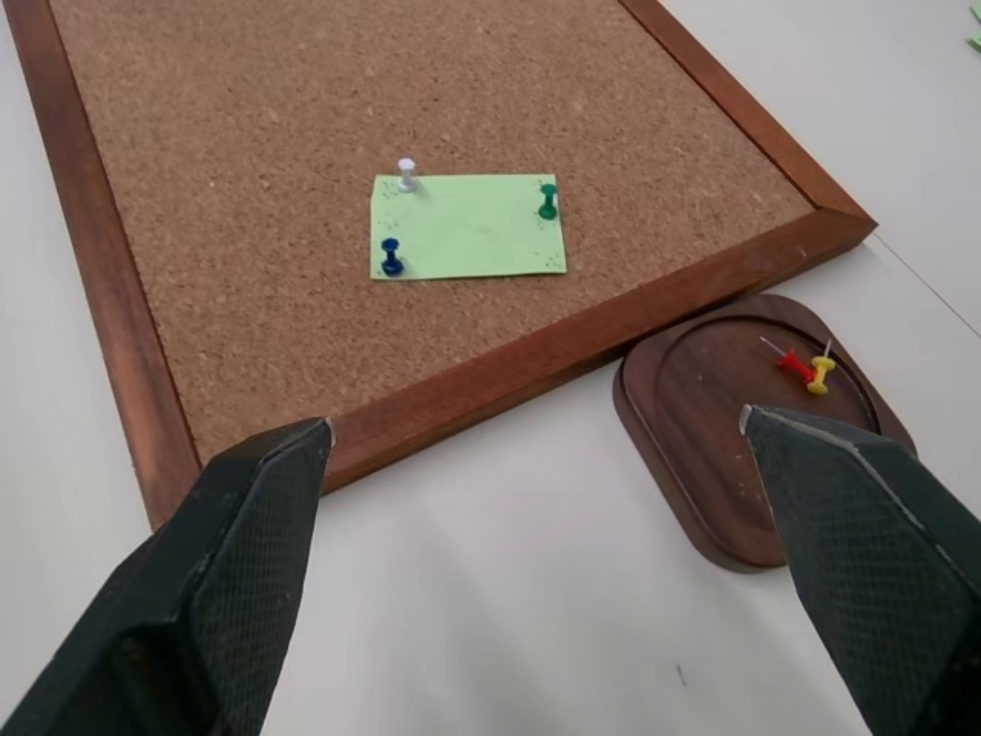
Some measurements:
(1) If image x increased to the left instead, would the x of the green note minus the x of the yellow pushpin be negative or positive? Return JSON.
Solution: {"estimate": "positive"}
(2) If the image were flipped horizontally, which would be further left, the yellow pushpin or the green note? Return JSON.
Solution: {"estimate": "the yellow pushpin"}
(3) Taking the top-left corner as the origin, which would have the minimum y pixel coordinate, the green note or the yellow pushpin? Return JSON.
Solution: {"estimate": "the green note"}
